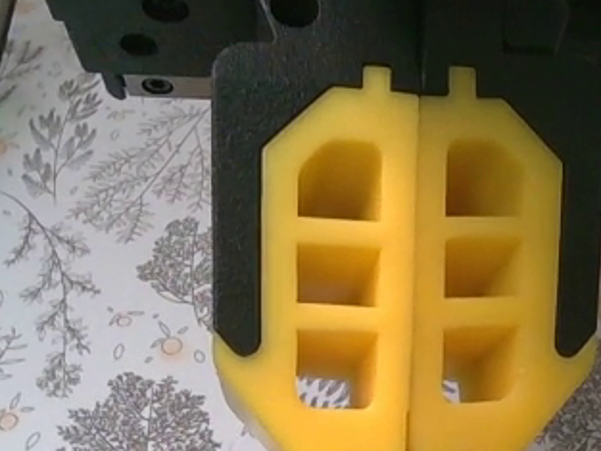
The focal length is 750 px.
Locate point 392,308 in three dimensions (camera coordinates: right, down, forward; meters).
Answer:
(0.012, 0.011, 0.096)

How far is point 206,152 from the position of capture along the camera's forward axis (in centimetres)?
43.0

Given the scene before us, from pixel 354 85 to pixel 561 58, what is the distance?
0.029 metres

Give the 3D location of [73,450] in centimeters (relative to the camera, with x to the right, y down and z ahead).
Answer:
(-9.0, 9.0, 30.3)

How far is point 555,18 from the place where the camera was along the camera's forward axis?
10.1cm

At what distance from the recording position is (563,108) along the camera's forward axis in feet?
0.327

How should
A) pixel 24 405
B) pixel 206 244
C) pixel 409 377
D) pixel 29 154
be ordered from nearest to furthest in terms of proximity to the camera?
1. pixel 409 377
2. pixel 24 405
3. pixel 206 244
4. pixel 29 154

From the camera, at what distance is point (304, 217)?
0.316ft

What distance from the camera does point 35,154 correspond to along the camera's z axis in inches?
16.63

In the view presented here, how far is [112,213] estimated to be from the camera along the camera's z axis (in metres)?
0.394

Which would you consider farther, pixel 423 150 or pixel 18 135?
pixel 18 135

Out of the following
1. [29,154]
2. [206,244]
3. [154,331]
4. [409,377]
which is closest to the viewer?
[409,377]

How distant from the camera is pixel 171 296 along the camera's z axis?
35.8 cm

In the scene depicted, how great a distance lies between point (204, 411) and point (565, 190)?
0.244 metres

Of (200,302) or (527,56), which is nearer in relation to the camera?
(527,56)

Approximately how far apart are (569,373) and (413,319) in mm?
24

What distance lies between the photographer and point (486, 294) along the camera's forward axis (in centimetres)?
10.9

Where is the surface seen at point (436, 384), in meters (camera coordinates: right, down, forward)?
(0.018, 0.021, 0.097)

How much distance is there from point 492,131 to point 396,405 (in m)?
0.038

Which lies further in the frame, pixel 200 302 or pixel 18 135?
pixel 18 135

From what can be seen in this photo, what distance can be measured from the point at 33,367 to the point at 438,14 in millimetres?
279

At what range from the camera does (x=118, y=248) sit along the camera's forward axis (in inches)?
14.88

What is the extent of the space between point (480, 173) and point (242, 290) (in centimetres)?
3.7
